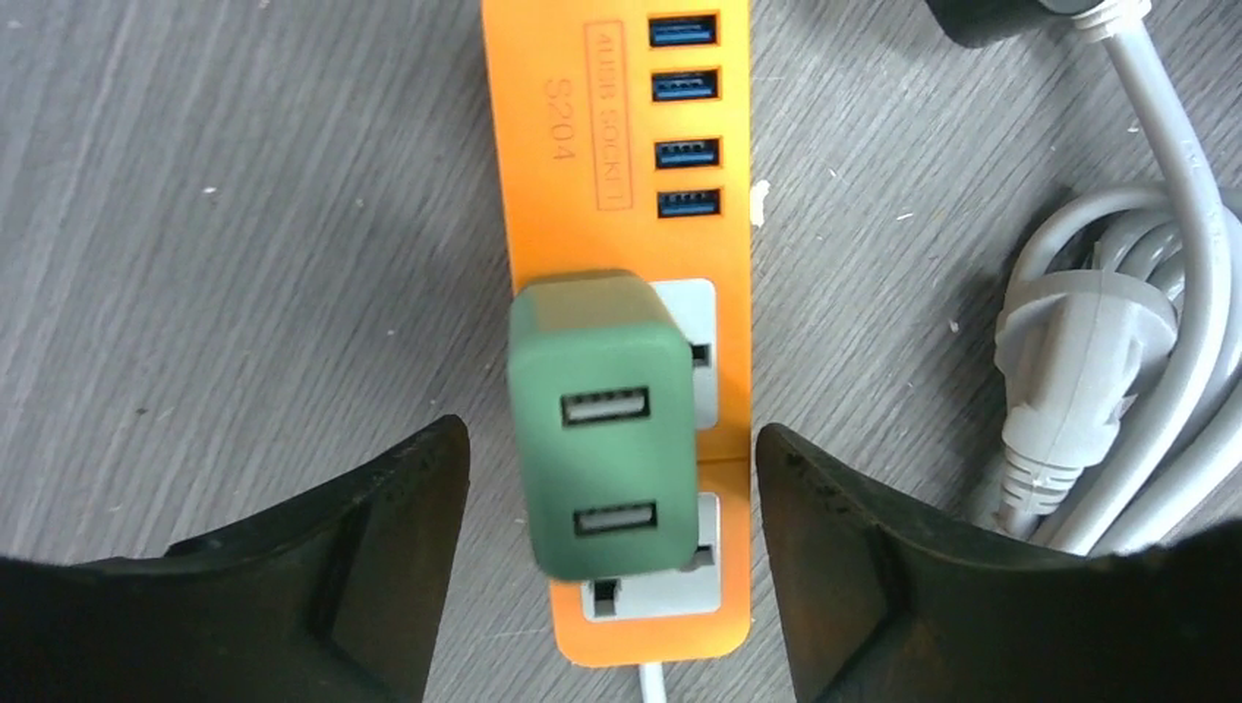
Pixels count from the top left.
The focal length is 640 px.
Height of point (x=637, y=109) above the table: 1.2 inches
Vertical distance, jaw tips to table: 0.8 inches
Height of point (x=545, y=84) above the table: 1.2 inches
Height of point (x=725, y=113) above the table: 1.2 inches
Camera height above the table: 6.2 inches
